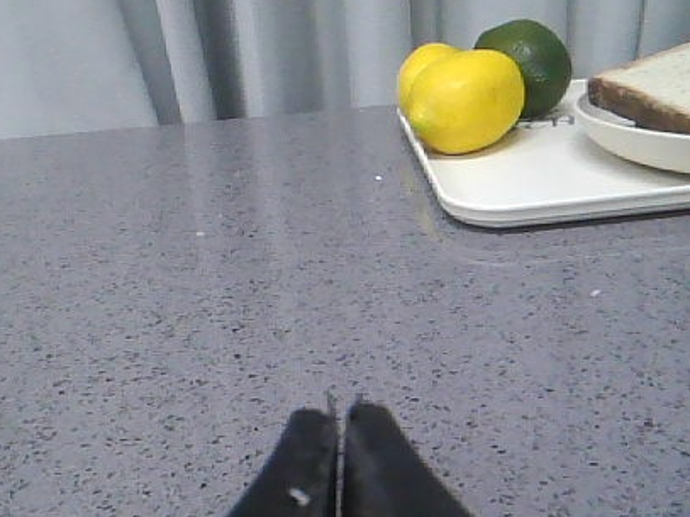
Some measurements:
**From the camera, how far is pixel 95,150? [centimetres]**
~65.1 cm.

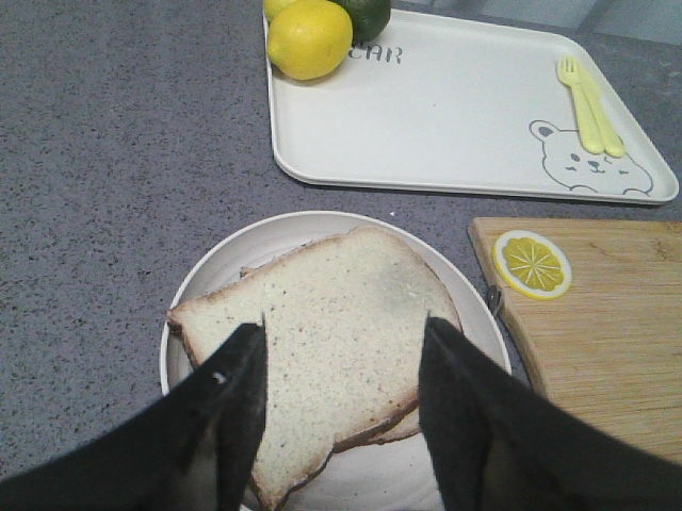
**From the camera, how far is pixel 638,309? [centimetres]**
~38.6 cm.

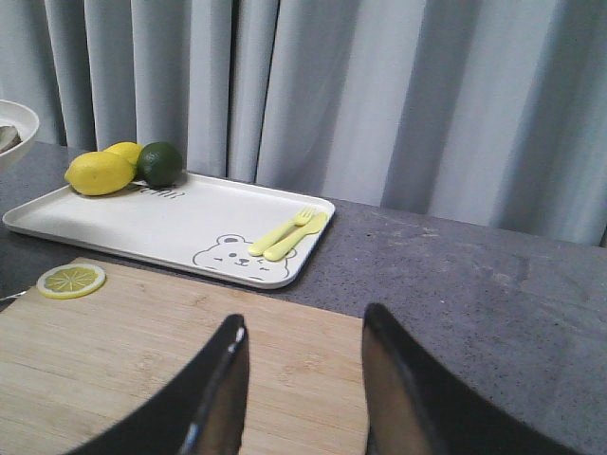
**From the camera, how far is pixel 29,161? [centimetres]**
~77.3 cm.

